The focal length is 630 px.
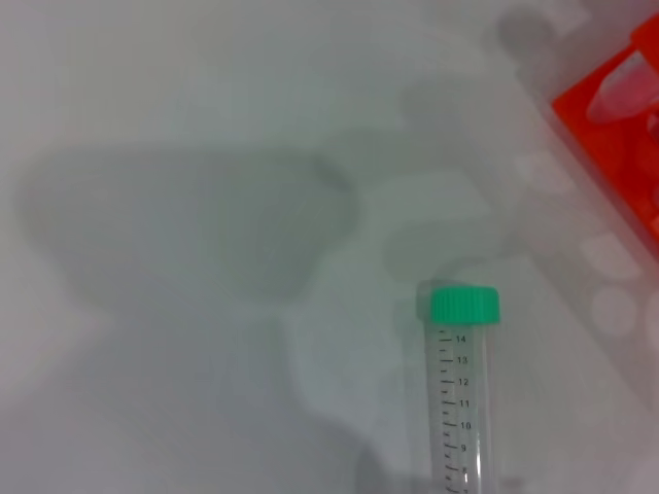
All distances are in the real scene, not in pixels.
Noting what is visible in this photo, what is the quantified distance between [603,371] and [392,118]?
10.2 centimetres

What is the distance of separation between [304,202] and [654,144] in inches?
4.45

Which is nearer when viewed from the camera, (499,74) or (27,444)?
(27,444)

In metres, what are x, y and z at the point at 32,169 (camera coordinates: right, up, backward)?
(-0.083, 0.023, -0.182)

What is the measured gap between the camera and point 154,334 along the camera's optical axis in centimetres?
17.9

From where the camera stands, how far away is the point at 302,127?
19.5 cm

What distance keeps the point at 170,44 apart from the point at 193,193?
47mm

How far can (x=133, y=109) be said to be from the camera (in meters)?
0.189

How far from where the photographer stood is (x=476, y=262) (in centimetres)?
19.6

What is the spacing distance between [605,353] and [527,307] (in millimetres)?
28

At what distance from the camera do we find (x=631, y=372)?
0.648 ft

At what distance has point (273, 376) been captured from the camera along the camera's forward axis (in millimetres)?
182

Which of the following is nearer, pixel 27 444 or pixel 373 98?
pixel 27 444

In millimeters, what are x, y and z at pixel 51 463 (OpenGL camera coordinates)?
(-73, -58, -170)

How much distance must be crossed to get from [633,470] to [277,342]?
0.116 metres

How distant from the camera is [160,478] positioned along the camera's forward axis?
0.173 metres

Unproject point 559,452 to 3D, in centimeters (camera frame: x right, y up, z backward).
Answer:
(7.1, -6.1, -19.1)

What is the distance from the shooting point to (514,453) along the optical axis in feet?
0.617

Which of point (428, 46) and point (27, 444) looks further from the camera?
point (428, 46)

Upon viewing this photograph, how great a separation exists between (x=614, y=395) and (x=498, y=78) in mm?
107

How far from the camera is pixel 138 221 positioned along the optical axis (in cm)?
18.4
